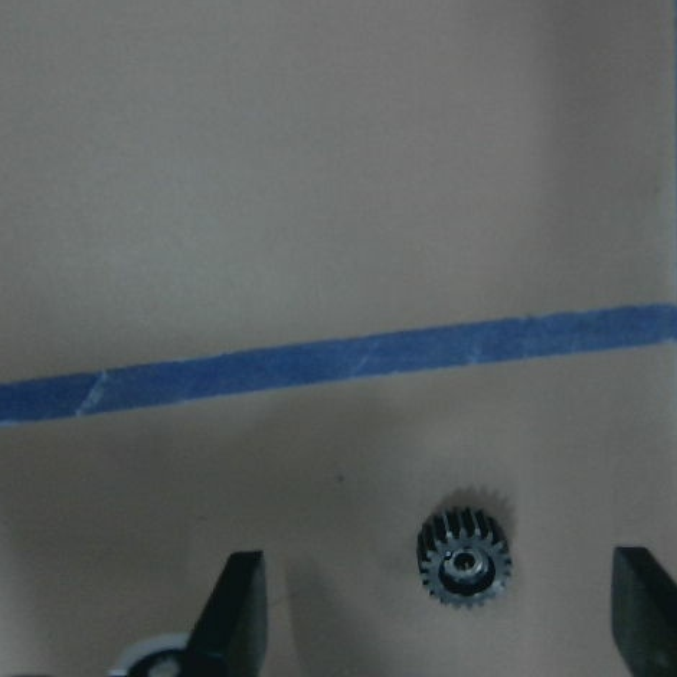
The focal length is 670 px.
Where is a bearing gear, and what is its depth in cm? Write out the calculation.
Position in the image: (464, 562)
Opposite edges: (463, 509), (463, 605)
Size in the image = 605 - 509 = 96 px
True size ≈ 2.4 cm
Depth = focal length × true size / size in the image = 670 × 2.4 / 96 = 16.8 cm
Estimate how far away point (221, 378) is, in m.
0.15
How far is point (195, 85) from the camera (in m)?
0.14
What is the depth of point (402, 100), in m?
0.14
